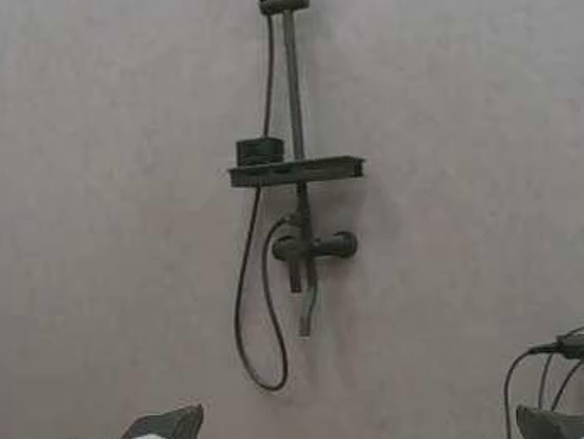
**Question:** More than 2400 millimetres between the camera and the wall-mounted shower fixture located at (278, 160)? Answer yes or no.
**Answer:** No.

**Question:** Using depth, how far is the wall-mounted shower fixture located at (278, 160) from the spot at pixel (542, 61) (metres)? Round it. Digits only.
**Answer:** 0.57

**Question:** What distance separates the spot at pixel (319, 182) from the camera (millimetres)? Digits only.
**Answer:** 1489

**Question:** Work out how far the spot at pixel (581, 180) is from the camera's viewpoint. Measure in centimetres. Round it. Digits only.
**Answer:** 128

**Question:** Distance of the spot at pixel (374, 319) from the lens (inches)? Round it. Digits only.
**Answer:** 57

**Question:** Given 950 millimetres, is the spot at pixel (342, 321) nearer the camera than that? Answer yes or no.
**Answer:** No.

